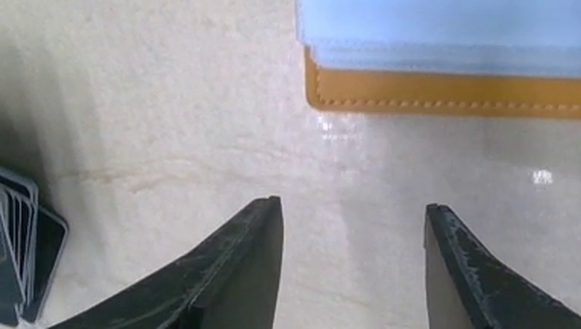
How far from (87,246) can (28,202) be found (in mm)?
24

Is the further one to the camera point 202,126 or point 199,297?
point 202,126

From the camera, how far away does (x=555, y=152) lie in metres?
0.155

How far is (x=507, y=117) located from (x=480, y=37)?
2.9cm

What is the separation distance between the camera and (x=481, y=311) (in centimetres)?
8.3

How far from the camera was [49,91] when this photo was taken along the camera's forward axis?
213mm

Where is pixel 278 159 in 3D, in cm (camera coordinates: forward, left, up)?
(18.9, 0.3, 0.2)

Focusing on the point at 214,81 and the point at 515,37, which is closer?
the point at 515,37

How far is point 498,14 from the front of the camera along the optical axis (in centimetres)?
13.3

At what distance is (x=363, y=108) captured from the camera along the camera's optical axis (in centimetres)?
16.9

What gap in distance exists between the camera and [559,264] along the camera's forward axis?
16.7cm

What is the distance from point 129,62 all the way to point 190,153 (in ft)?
0.104

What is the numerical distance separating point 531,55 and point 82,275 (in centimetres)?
17.6

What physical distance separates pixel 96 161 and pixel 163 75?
0.043 meters

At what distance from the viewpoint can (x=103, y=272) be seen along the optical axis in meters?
0.238

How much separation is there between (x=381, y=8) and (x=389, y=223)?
0.218 feet

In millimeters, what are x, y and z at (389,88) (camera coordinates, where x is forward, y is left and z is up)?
(161, -25, 19)

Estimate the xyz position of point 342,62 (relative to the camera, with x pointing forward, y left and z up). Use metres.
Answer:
(0.157, -0.013, 0.025)

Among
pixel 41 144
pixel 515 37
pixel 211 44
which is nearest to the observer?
pixel 515 37

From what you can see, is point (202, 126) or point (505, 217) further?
point (202, 126)

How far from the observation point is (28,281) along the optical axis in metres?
0.220

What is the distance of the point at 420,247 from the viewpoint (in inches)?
7.18

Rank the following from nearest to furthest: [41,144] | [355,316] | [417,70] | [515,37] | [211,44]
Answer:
1. [515,37]
2. [417,70]
3. [211,44]
4. [355,316]
5. [41,144]
